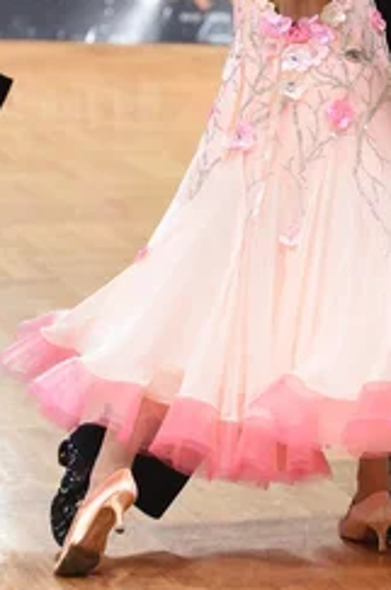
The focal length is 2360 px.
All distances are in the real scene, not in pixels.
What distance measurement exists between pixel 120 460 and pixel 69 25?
748 cm

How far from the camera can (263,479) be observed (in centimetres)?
367

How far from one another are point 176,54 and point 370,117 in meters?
6.85

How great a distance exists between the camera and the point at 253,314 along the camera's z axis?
3.73m

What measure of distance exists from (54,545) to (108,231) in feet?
8.78

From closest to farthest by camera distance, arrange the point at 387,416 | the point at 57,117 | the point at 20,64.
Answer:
1. the point at 387,416
2. the point at 57,117
3. the point at 20,64

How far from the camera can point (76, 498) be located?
386cm

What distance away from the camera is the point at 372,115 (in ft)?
12.6

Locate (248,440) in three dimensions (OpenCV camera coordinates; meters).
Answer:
(0.08, 0.22, 3.63)

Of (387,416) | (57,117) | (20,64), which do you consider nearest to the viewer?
(387,416)

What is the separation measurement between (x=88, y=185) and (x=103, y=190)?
10 centimetres

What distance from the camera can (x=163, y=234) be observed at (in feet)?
12.7

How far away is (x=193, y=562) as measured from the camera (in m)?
3.86

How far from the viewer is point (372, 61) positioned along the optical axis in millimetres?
3832

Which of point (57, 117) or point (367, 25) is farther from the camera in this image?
point (57, 117)

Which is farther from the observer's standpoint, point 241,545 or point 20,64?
point 20,64

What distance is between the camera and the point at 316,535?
399 centimetres

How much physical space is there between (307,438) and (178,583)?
0.33 metres

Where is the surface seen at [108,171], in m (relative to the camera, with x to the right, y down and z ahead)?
(-0.28, -0.40, 7.54)

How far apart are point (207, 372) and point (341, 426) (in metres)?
0.23

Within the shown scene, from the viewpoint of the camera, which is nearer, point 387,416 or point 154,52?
point 387,416

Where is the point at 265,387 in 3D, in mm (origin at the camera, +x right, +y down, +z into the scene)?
(109, 143, 3669)

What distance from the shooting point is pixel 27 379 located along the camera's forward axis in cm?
395
